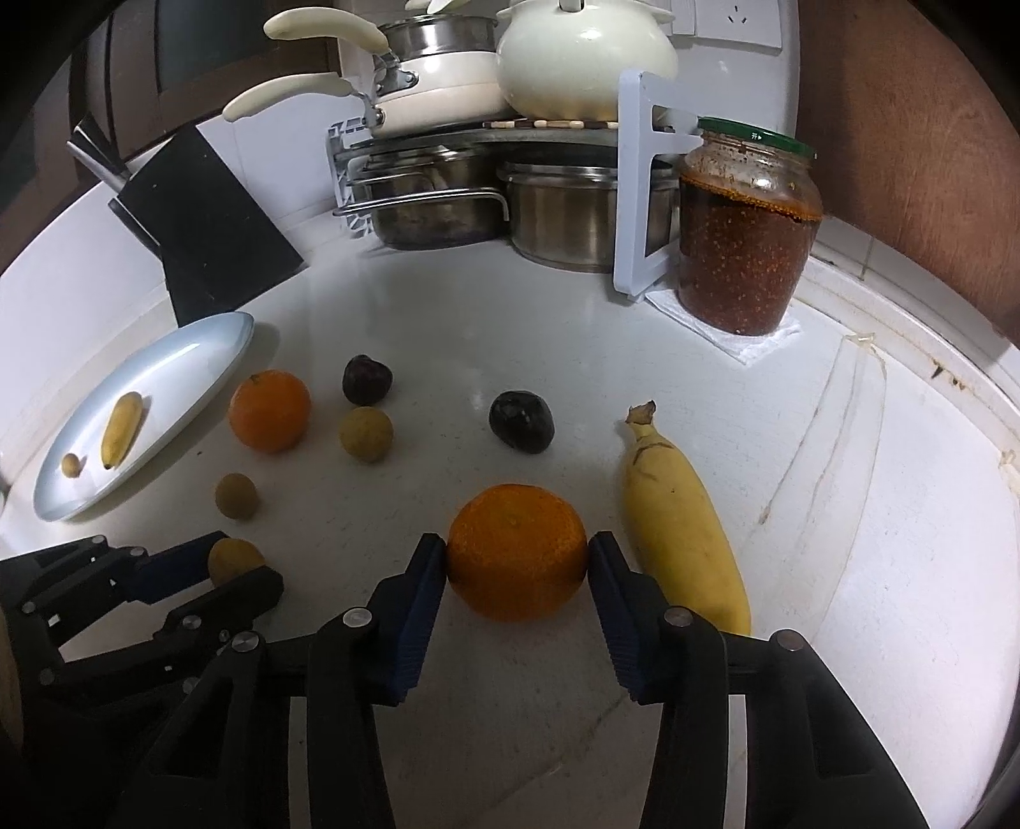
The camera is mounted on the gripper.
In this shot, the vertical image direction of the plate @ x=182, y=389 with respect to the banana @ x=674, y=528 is up.
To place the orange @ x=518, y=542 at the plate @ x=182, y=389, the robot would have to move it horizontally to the left in the image.
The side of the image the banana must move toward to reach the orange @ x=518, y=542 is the left.
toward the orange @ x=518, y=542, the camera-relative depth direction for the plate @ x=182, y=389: closer
